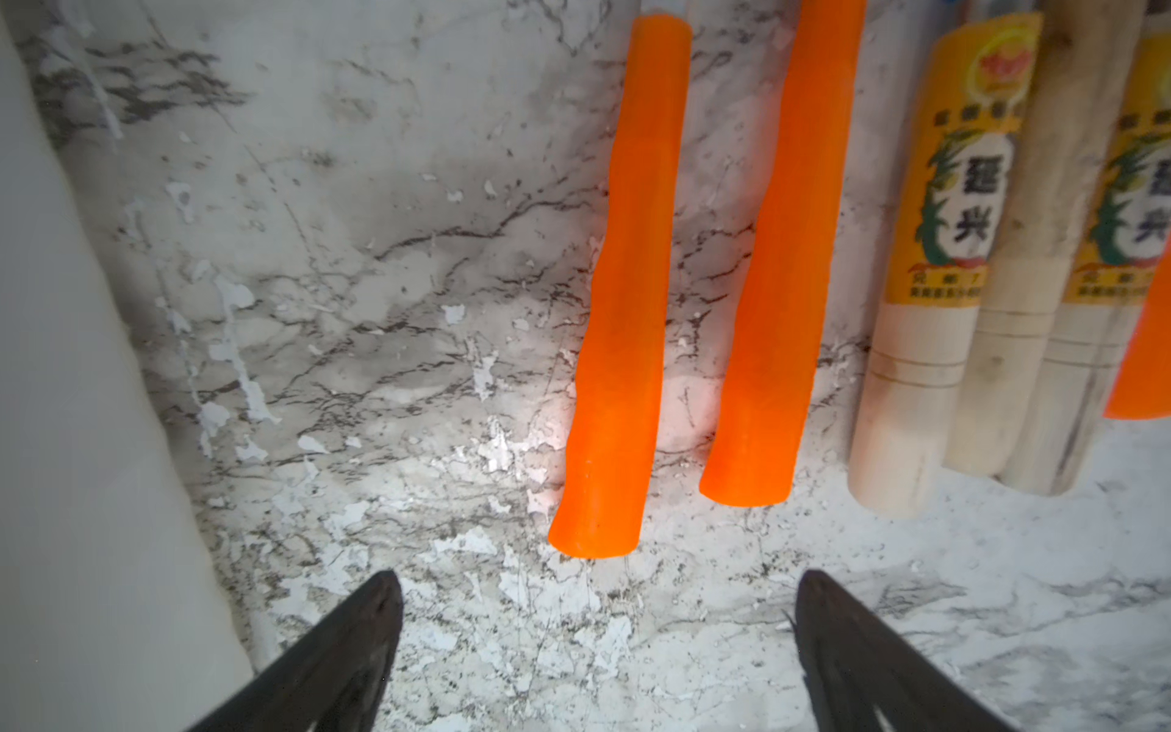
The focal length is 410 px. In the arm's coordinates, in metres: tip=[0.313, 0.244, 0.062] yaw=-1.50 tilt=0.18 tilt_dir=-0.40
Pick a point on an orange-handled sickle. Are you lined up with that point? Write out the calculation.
Orange-handled sickle: at (782, 301)
Where the gripper would land: (580, 500)
Offset right in the image ≈ 0.057 m
Offset up in the image ≈ 0.058 m
Image right, in the arm's axes = (cos(yaw), sin(yaw)) = (cos(-1.50), sin(-1.50)) = (0.071, -0.997)
Image up, in the arm's axes = (-sin(yaw), cos(yaw)) = (0.997, 0.071)
Move = offset right × image right + offset up × image up = 0.057 × (0.071, -0.997) + 0.058 × (0.997, 0.071) = (0.062, -0.053) m
Goal = tip + move = (0.313, 0.244) + (0.062, -0.053) = (0.375, 0.191) m
Distance to move = √(0.062² + (-0.053)²) = 0.082 m
Lined up (within 0.02 m)? 0.082 ≥ 0.02, so no
